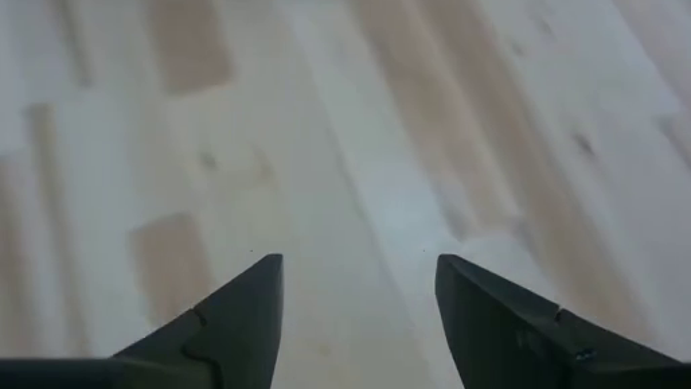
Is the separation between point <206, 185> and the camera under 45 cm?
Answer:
yes
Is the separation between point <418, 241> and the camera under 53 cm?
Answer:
yes
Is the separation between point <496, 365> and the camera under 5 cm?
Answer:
no
